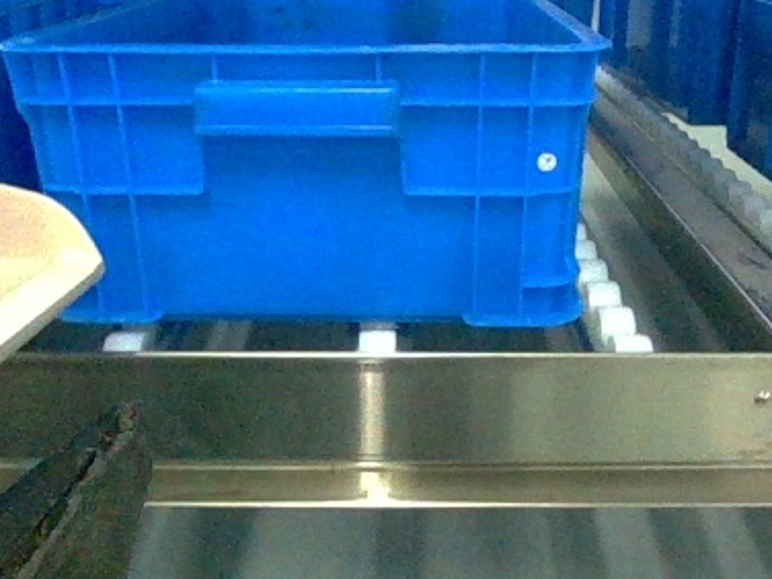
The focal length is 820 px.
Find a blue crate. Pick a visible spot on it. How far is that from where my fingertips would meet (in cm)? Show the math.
Where the fingertips would meet: pixel (482, 433), depth: about 10.1 cm
Blue crate: pixel (372, 138), depth: about 43.7 cm
Ahead = object depth - fingertip depth = 43.7 - 10.1 = 33.6 cm
Right of the fingertips: about -2.9 cm
Down from the fingertips: about -8.0 cm
Distance = sqrt(ahead^2 + right^2 + down^2) = sqrt(33.6^2 + (-2.9)^2 + (-8.0)^2) = 34.7 cm
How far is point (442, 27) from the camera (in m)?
0.832
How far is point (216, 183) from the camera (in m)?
0.450
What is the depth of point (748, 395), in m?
0.420
